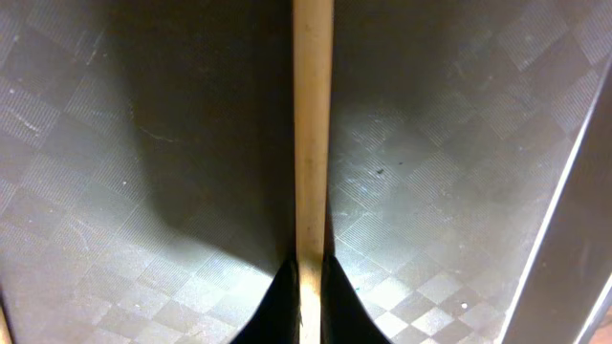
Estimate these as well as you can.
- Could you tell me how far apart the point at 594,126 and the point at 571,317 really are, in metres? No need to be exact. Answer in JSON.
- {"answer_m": 0.08}
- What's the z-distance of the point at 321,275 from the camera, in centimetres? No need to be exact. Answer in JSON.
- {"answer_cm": 9}
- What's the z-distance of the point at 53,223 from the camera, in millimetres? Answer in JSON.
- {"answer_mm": 82}
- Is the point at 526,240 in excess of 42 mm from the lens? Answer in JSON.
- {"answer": true}
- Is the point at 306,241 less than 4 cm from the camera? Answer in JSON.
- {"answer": false}
